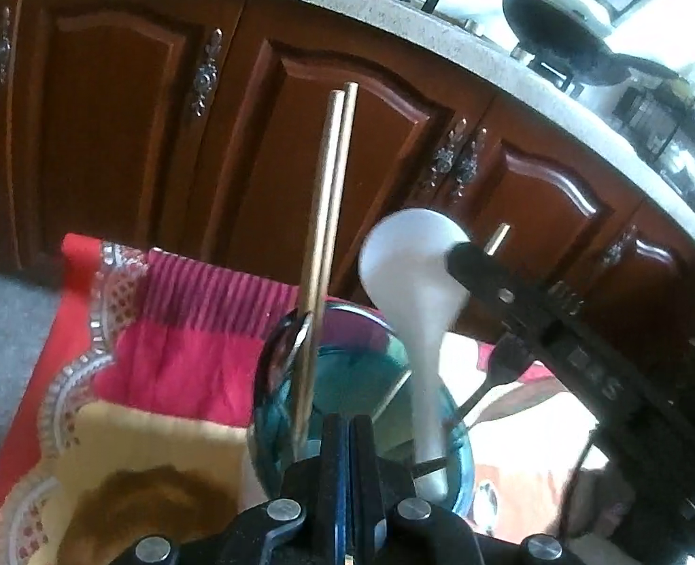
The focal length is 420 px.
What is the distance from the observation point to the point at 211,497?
0.785 feet

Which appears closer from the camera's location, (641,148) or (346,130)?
(346,130)

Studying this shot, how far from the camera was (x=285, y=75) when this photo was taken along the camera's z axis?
57.3cm

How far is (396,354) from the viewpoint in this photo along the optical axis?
0.748ft

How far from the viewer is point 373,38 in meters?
0.536

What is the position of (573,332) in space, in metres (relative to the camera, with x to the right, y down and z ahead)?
(0.067, 0.013, 0.111)

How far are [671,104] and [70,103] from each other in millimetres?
1514

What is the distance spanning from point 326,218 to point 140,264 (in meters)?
0.197

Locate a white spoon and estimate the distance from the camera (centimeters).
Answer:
(417, 291), 19.9 centimeters

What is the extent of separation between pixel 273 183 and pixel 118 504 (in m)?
0.572

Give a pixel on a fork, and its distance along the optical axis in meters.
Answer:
(498, 363), 0.202 meters

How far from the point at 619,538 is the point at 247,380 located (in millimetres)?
264

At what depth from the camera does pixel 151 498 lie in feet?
0.729

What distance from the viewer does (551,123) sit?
0.607 meters

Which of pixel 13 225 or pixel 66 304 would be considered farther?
pixel 13 225

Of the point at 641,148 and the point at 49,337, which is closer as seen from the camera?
the point at 49,337

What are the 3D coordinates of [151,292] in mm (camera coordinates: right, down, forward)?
(-152, 5, 302)

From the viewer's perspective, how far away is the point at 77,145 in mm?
609

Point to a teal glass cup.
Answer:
(349,387)

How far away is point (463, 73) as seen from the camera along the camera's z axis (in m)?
0.567
